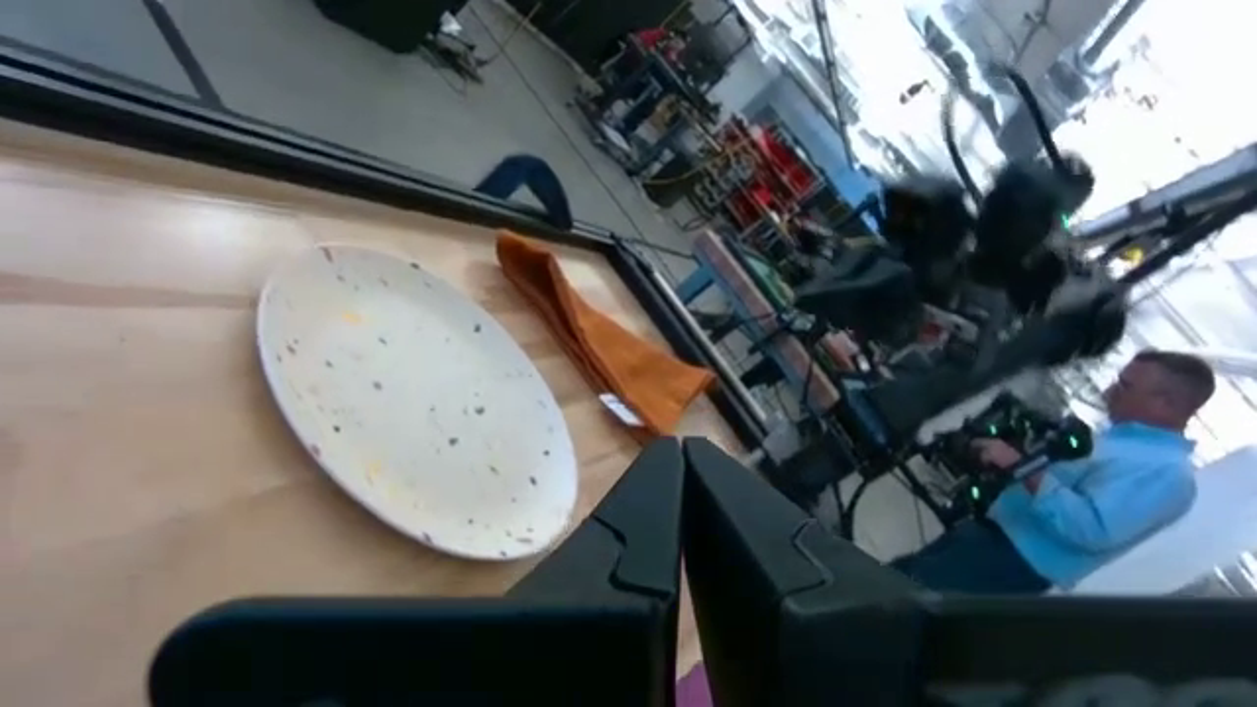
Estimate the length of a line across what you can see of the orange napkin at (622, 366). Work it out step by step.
Physical size ≈ 19.5 cm
Opposite edges: (512, 284), (682, 411)
Size in the image = √((682 - 512)² + (411 - 284)²) = 212 px
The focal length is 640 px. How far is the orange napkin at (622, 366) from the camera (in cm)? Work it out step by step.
Depth = focal length × physical size / size in the image = 640 × 19.5 / 212 = 58.9 cm
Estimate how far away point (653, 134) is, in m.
4.365
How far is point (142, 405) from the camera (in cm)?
21.4
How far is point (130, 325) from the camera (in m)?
0.230
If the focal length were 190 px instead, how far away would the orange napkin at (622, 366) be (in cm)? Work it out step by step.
Depth = focal length × physical size / size in the image = 190 × 19.5 / 212 = 17.5 cm
